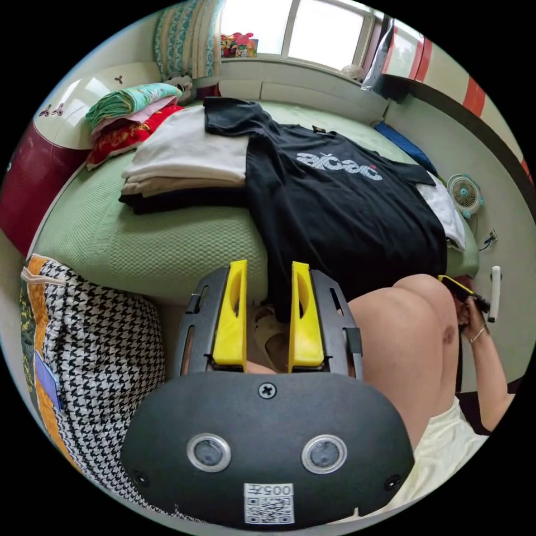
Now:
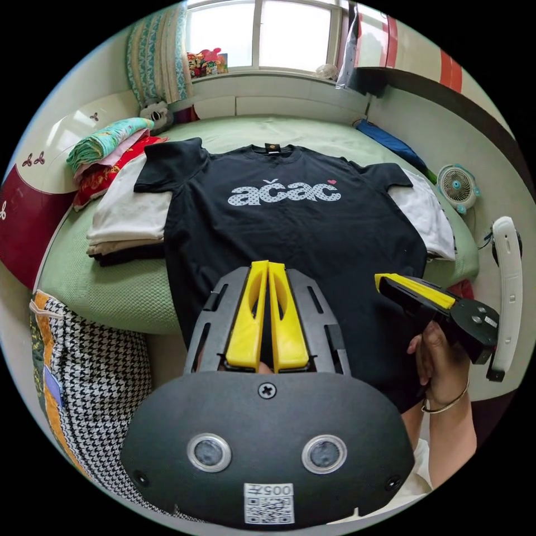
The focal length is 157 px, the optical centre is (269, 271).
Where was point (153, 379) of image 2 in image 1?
[167, 364]
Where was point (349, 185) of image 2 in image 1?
[386, 173]
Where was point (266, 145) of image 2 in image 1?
[313, 127]
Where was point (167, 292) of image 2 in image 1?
[245, 240]
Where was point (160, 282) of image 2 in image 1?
[235, 229]
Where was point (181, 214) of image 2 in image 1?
[261, 162]
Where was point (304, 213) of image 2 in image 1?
[364, 189]
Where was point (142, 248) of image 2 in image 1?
[209, 190]
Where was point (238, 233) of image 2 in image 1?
[319, 193]
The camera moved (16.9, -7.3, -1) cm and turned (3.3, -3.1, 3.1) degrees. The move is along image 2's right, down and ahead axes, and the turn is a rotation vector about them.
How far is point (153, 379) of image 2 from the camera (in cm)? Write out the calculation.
Same point in image 1: (167, 364)
Lens distortion: too large to triangulate
Estimated depth ≈ 50.5 cm
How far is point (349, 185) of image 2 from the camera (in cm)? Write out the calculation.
Same point in image 1: (386, 173)
Lens distortion: too large to triangulate
Estimated depth ≈ 38.9 cm
